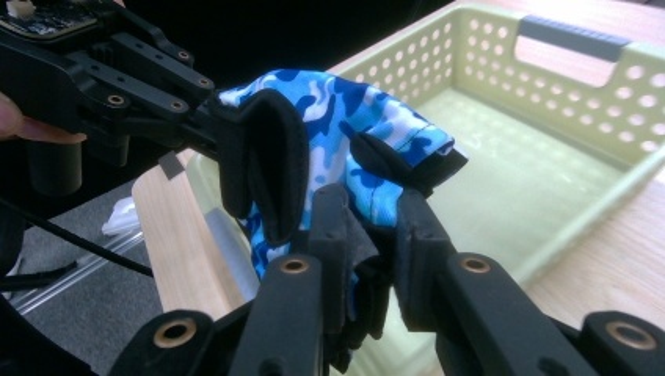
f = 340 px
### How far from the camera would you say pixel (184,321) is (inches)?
2.2in

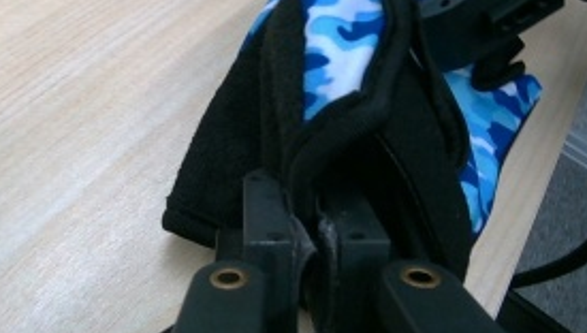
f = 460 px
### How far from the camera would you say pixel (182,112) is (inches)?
5.6in

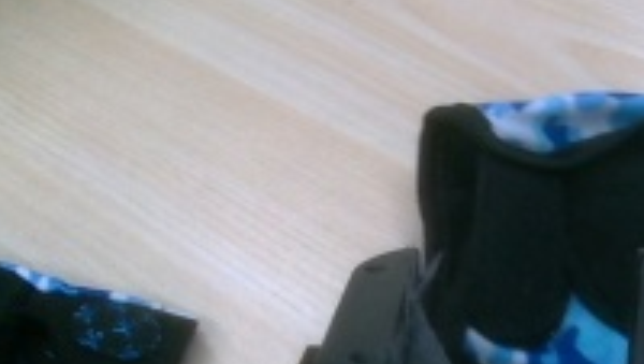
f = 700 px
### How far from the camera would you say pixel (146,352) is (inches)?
6.0in

